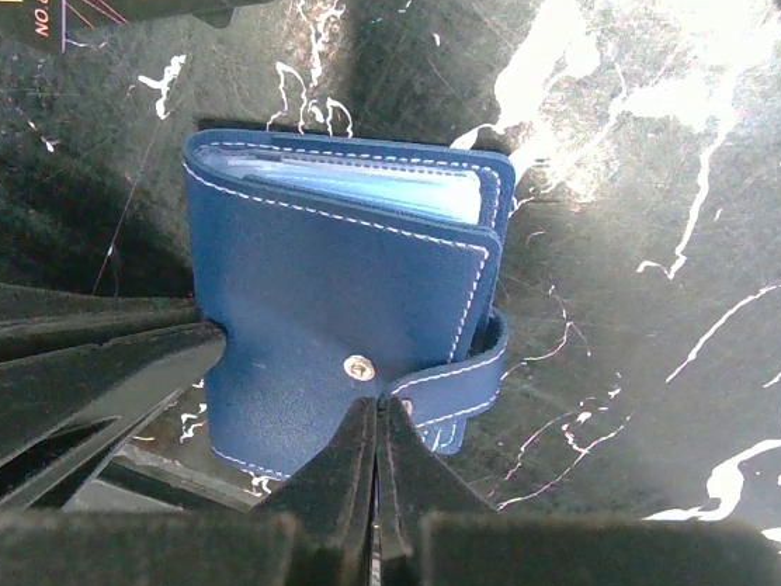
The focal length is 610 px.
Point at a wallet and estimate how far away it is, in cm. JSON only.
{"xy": [347, 228], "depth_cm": 13.9}
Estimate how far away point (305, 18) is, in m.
0.13
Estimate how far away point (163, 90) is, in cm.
13.9
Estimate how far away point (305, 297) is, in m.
0.15
